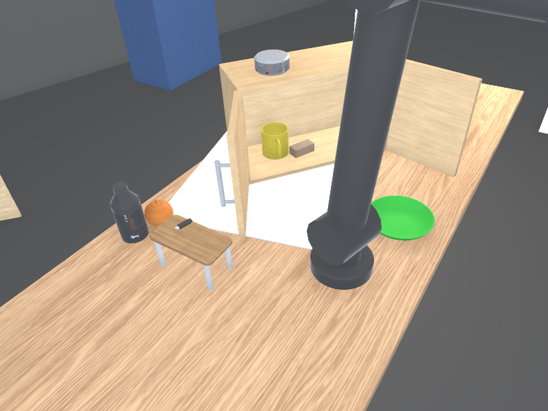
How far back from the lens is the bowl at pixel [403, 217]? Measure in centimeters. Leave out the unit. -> 102.6
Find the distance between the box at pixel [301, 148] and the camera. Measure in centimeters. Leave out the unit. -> 121.6
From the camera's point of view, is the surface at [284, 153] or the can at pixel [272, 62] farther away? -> surface at [284, 153]
